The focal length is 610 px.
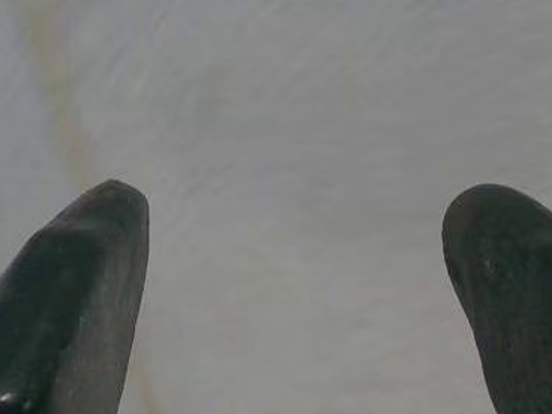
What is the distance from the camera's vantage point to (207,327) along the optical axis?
195 mm

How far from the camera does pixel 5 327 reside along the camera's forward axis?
6.1cm

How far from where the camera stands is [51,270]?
68 mm

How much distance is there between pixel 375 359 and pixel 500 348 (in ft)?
0.375

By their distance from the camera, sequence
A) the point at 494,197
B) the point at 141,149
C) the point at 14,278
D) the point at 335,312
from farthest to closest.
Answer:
the point at 335,312, the point at 141,149, the point at 494,197, the point at 14,278

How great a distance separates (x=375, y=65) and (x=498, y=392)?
74 mm

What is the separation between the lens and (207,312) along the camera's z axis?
0.624ft

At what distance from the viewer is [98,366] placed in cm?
7.1

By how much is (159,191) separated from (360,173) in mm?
53

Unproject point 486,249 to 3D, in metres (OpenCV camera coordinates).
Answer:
(0.030, 0.006, 0.088)

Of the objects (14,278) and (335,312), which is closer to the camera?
(14,278)

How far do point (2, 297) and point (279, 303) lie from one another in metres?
0.126

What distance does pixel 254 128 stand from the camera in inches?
5.76

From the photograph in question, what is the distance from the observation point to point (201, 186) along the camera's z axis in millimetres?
159

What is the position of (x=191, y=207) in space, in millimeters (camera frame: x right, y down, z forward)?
(-23, 0, 163)

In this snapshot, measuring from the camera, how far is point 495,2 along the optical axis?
123mm

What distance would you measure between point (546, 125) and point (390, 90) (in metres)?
0.036

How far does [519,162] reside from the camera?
146mm

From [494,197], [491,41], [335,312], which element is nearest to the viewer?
[494,197]

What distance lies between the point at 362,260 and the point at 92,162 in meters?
0.078

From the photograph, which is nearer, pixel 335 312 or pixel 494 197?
pixel 494 197

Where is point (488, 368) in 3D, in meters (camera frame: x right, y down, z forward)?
(0.030, 0.023, 0.090)
